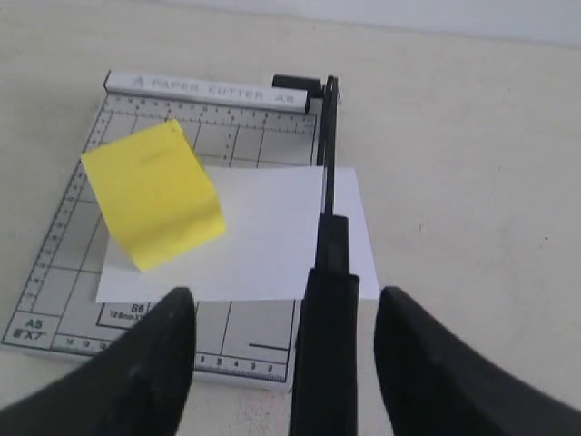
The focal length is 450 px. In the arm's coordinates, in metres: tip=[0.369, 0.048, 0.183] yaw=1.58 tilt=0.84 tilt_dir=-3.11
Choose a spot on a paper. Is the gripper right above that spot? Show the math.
Paper: pixel (156, 195)
Going straight down, the gripper lands at: (289, 380)
Gap right in the image ≈ -0.074 m
Gap up in the image ≈ 0.090 m
Image right, in the arm's axes = (cos(yaw), sin(yaw)) = (cos(1.58), sin(1.58)) = (-0.009, 1.000)
Image up, in the arm's axes = (-sin(yaw), cos(yaw)) = (-1.000, -0.009)
Move = gap right × image right + gap up × image up = -0.074 × (-0.009, 1.000) + 0.090 × (-1.000, -0.009) = (-0.089, -0.075) m
Goal = tip + move = (0.369, 0.048) + (-0.089, -0.075) = (0.280, -0.027) m
Distance to move = √((-0.089)² + (-0.075)²) = 0.116 m
Lined up (within 0.02 m)? 0.116 ≥ 0.02, so no
